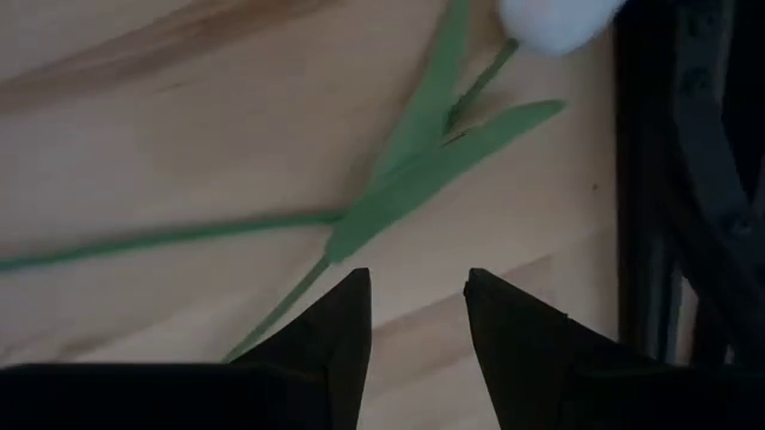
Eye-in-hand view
What's the forward offset of the leaf at pixel (384, 207) from the fingertips along the tool axis? (in millimeters) Tell me briefly. Answer: Approximately 56 mm.
Tell me the horizontal and vertical moves to align the end effector with the leaf at pixel (384, 207). (in millimeters) Tell me briefly. Answer: 11 mm left and 3 mm up, then it's aligned.
